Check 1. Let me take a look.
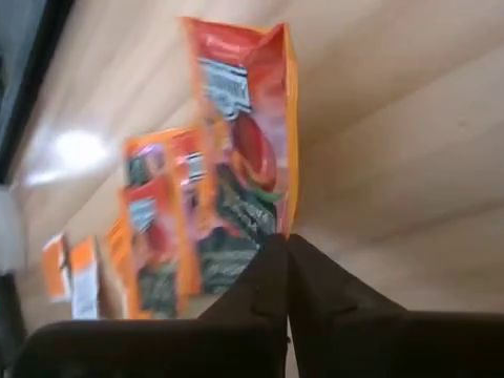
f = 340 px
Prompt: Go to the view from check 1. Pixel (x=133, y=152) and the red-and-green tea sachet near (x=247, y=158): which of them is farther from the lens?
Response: Pixel (x=133, y=152)

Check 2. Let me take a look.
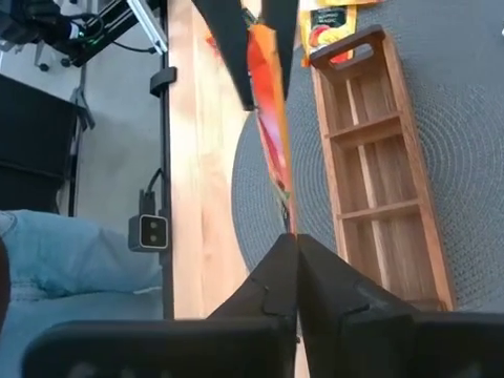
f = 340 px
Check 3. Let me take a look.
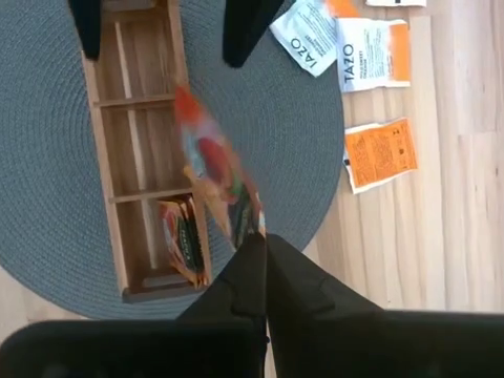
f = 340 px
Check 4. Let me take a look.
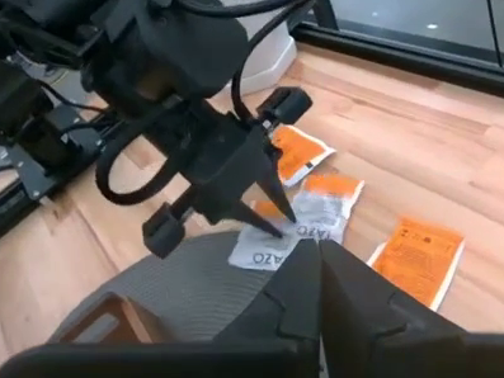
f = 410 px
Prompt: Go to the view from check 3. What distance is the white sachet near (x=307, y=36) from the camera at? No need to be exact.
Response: 32 cm

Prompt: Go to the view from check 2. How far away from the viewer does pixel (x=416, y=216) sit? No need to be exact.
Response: 30 cm

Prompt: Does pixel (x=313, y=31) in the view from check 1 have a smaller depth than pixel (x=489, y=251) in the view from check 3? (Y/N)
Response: Y

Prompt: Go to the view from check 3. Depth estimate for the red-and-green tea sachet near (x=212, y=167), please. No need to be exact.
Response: 13 cm

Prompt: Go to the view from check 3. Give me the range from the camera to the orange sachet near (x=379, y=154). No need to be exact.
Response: 35 cm

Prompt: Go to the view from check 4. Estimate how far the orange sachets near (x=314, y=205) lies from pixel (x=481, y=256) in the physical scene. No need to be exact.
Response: 15 cm

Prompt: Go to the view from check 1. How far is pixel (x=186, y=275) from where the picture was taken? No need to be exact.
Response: 17 cm

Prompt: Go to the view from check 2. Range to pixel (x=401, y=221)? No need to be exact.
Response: 30 cm

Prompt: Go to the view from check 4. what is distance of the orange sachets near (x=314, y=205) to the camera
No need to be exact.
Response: 39 cm

